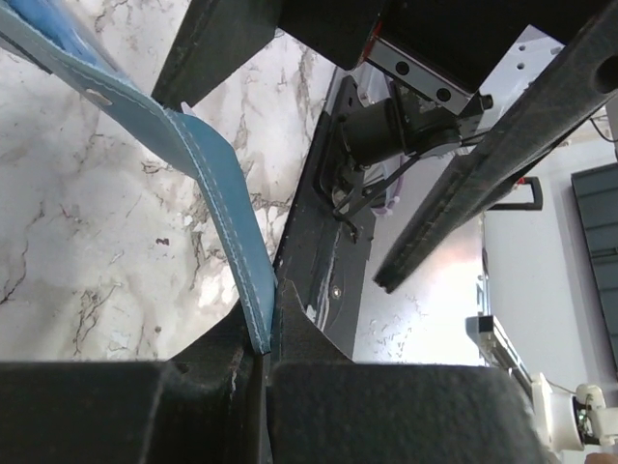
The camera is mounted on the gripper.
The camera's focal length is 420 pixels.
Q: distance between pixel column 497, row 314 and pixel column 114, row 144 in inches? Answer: 93.9 inches.
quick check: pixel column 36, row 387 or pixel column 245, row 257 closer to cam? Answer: Pixel column 36, row 387.
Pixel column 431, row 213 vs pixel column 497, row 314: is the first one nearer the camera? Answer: Yes.
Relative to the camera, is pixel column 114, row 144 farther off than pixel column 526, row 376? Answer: No.
